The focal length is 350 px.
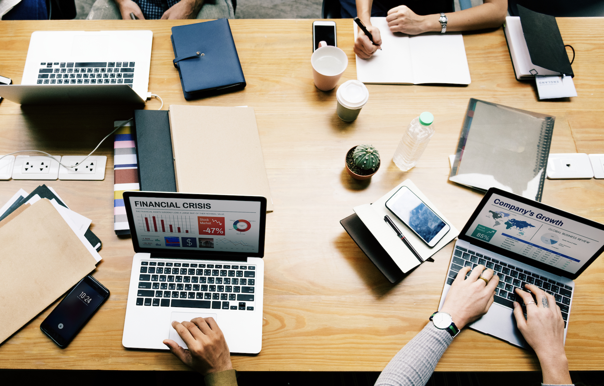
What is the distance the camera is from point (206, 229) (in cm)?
87

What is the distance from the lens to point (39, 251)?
93 cm

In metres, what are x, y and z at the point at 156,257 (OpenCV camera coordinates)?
(-0.39, 0.17, 0.93)

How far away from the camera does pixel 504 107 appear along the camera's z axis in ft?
3.88

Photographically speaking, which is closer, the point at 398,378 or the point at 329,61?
the point at 398,378

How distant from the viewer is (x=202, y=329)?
855mm

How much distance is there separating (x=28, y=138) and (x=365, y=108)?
1058 mm

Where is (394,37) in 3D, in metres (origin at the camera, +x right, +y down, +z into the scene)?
(0.33, -0.56, 1.27)

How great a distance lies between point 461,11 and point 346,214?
871 mm

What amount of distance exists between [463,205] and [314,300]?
0.53 m

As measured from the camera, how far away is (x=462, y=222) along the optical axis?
1.04 m

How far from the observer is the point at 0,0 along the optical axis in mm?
1376

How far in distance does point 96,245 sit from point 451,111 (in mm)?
1158

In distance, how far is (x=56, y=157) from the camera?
106 cm

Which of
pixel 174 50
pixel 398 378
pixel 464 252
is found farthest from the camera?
pixel 174 50

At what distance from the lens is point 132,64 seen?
1171 millimetres

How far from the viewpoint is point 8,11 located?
141 centimetres

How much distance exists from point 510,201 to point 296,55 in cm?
82

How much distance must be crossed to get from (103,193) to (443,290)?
100 cm

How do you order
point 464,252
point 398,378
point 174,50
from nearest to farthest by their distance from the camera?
1. point 398,378
2. point 464,252
3. point 174,50

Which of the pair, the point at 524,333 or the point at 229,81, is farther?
the point at 229,81

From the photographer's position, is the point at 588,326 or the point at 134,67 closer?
the point at 588,326

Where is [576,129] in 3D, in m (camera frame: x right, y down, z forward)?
(0.92, -0.21, 1.17)
